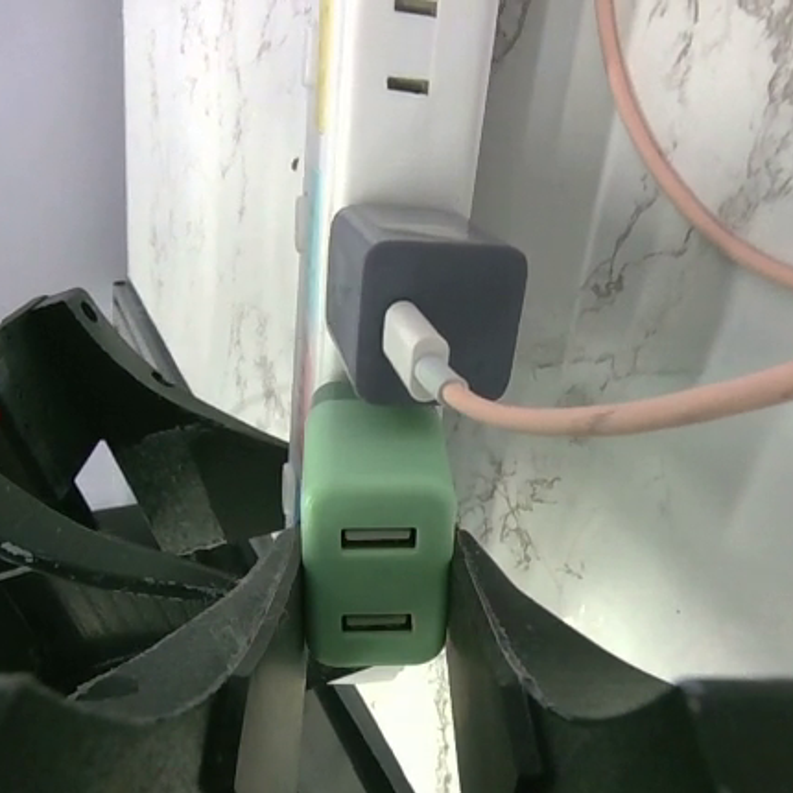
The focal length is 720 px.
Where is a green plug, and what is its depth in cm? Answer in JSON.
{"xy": [378, 506], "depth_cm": 11.7}
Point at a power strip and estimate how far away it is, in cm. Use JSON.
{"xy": [399, 69], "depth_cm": 13.5}
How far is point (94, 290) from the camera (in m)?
0.654
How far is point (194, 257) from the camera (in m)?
0.425
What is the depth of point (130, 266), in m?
0.595
